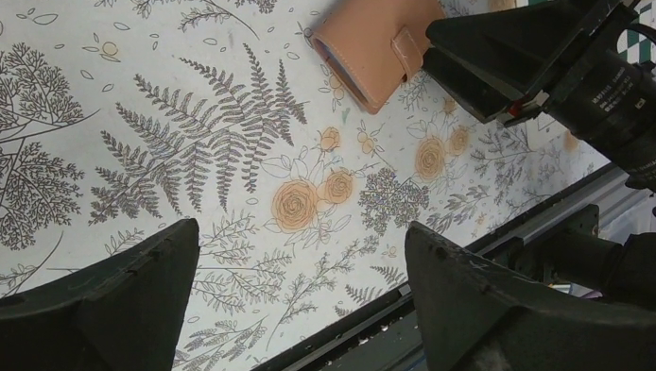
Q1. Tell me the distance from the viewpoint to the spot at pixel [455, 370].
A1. Depth: 10.1 cm.

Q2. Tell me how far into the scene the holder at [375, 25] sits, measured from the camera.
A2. Roughly 29.2 cm from the viewpoint.

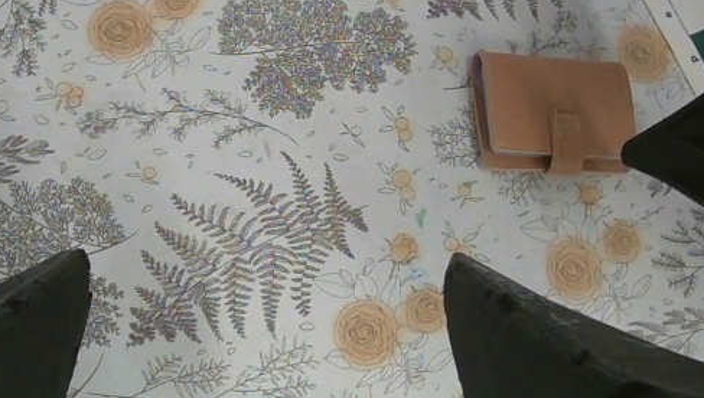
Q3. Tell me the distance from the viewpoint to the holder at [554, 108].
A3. Depth: 41.8 cm.

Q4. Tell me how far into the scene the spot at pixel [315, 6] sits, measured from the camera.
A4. Roughly 40.6 cm from the viewpoint.

